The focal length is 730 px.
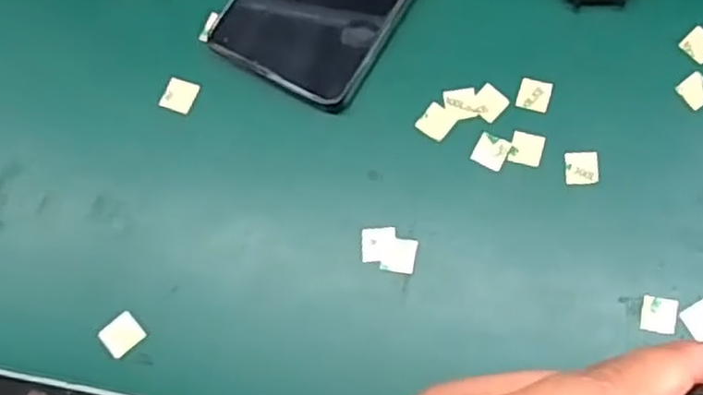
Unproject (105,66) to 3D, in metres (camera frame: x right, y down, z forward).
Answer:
(-0.118, -0.066, 0.402)

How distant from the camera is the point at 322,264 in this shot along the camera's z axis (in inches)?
13.88

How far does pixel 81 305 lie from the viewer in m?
0.37

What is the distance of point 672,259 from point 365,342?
14.5 cm

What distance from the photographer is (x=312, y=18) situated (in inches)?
14.52

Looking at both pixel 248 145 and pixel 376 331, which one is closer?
pixel 376 331

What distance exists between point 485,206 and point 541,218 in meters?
0.03

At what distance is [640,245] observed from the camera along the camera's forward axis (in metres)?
0.32

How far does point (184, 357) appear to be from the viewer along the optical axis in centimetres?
35.8

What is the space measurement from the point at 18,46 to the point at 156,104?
0.08 m

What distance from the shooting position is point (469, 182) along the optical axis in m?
0.34

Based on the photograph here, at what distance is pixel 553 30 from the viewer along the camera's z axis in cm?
35.4

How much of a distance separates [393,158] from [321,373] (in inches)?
4.07

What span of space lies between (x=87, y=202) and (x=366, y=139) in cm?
13.6

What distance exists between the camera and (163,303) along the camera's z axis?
1.202 ft

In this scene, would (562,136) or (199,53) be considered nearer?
(562,136)

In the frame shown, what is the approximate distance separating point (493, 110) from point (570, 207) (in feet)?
0.20

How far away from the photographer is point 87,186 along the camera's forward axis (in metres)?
0.39

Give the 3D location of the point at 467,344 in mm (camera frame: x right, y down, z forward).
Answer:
(53, 67, 331)

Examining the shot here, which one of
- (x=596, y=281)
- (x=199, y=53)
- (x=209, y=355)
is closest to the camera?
(x=596, y=281)

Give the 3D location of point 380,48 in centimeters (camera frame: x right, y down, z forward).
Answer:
(1.5, -7.4, 36.5)

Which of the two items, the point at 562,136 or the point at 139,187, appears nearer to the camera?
the point at 562,136

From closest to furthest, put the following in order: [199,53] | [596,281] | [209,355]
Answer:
1. [596,281]
2. [209,355]
3. [199,53]
